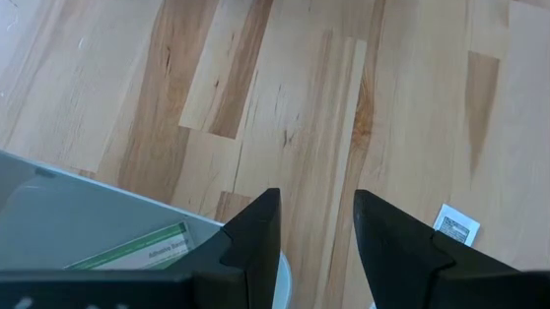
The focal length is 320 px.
Prompt: Which of the two gets the smaller horizontal pixel coordinate, the green-white strip or the square sachet seen at [456, 228]?
Response: the green-white strip

Prompt: If this photo were mirrored left-to-right, would the square sachet seen at [456, 228] then appear to the left of the green-white strip?
Response: yes

